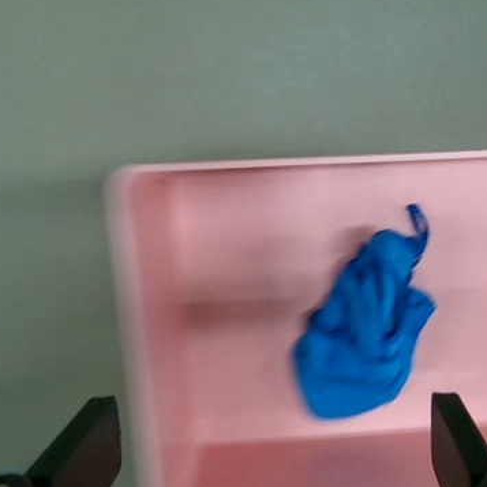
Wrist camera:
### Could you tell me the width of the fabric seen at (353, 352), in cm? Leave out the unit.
7.1

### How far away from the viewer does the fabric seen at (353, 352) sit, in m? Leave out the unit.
0.379

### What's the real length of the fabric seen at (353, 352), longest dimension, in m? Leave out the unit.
0.172

